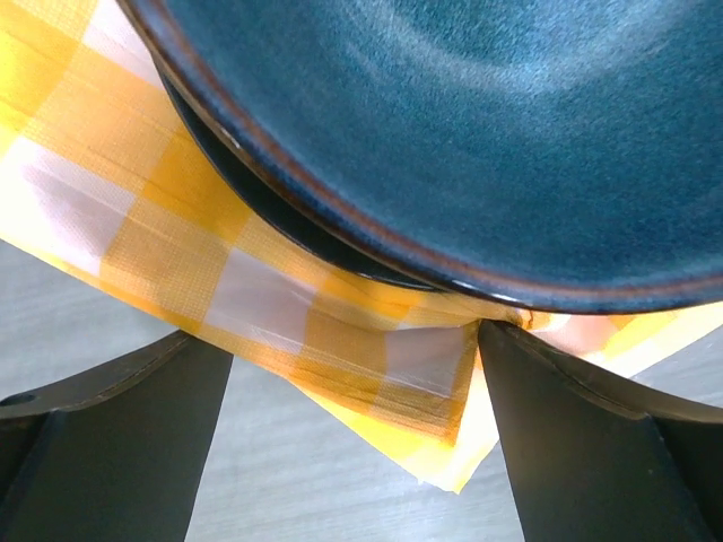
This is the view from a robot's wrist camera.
the spot at (564,96) depth from viewpoint	0.123 metres.
depth reading for the spot at (360,281)	0.137 metres.
camera-nearest of the spot at (653,512) and the spot at (365,360)	The spot at (653,512).
